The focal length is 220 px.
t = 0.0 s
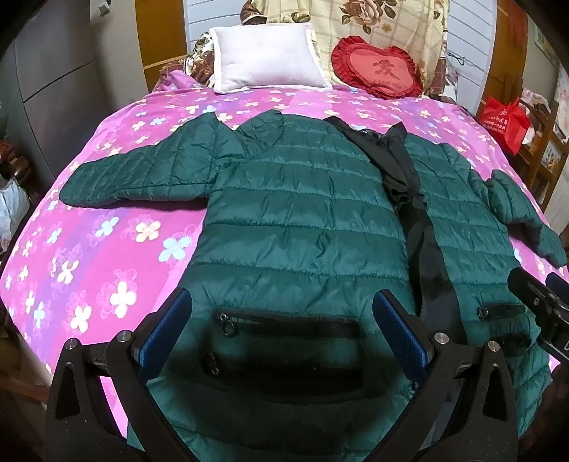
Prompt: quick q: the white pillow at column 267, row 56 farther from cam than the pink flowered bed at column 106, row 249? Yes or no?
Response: Yes

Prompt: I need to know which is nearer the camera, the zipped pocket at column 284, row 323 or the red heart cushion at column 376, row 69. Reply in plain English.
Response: It looks like the zipped pocket is nearer.

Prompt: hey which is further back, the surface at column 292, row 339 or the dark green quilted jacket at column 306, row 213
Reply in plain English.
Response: The dark green quilted jacket at column 306, row 213 is more distant.

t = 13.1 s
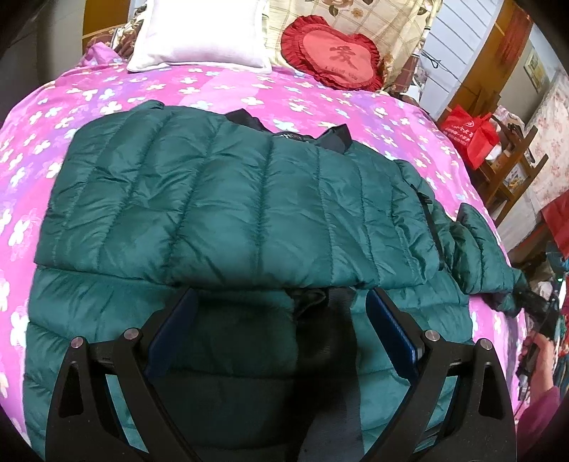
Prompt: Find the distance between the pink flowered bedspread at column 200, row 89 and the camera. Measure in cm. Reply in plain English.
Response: 34 centimeters, roughly.

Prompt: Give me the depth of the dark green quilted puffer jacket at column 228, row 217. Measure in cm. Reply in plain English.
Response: About 14 centimeters from the camera.

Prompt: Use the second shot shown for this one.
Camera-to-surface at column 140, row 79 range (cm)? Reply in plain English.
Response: 33 centimeters, roughly.

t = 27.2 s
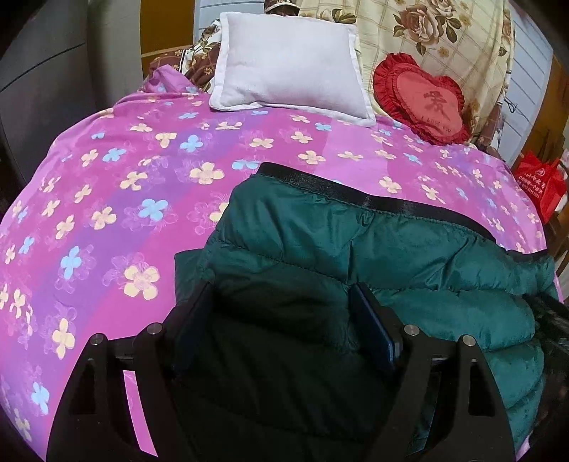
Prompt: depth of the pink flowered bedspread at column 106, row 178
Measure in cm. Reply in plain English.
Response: 25 centimeters, roughly.

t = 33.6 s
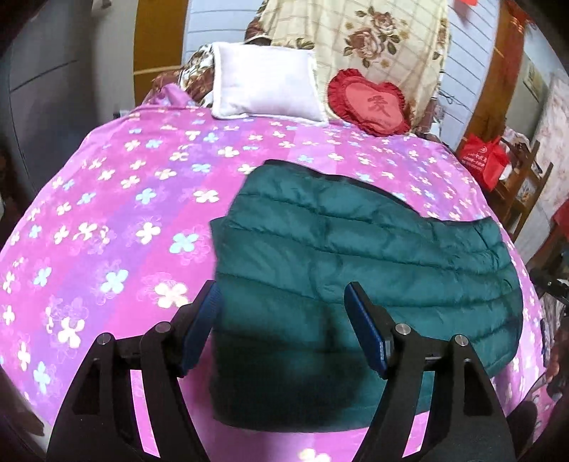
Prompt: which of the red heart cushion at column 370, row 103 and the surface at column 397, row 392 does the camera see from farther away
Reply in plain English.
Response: Looks like the red heart cushion at column 370, row 103.

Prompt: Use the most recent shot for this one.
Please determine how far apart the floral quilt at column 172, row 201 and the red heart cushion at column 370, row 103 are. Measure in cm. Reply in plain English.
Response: They're about 97 centimeters apart.

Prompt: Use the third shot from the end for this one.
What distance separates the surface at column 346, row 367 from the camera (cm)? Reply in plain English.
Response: 12 centimeters or so.

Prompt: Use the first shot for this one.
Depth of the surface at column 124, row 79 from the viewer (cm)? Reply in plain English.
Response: It's 93 centimeters away.

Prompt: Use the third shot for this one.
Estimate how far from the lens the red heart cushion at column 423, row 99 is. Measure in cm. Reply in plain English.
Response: Close to 55 centimeters.

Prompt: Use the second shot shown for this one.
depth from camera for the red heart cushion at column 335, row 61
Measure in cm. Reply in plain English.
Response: About 63 centimeters.

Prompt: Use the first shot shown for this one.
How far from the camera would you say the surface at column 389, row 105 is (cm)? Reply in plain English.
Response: 60 centimeters or so.

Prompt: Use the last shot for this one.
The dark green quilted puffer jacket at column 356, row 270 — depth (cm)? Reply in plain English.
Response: It's about 17 centimeters away.

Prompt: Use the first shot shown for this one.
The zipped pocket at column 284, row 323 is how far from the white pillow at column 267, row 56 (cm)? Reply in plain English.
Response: approx 82 centimeters

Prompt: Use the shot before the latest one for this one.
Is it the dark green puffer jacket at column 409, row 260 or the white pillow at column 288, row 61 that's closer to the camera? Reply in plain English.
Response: The dark green puffer jacket is the nearer one.

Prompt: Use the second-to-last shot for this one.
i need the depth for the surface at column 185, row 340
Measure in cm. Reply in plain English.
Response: Estimated at 7 centimeters.

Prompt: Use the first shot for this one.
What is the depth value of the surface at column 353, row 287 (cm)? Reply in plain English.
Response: 17 centimeters or so.

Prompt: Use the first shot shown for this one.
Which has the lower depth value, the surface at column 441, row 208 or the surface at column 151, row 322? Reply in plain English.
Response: The surface at column 151, row 322, it seems.

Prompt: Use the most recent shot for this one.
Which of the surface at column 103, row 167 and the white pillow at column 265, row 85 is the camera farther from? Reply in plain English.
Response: The white pillow at column 265, row 85 is the farther one.

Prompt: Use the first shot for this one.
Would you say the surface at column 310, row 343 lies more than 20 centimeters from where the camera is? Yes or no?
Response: No

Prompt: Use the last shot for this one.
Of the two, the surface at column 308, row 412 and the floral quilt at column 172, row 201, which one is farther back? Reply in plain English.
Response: The floral quilt at column 172, row 201, I'd say.

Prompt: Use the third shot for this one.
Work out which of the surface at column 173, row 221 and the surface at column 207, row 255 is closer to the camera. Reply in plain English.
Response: The surface at column 207, row 255 is closer to the camera.

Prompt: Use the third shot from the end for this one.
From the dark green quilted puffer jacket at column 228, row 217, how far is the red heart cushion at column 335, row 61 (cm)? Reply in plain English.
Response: Looks like 85 centimeters.

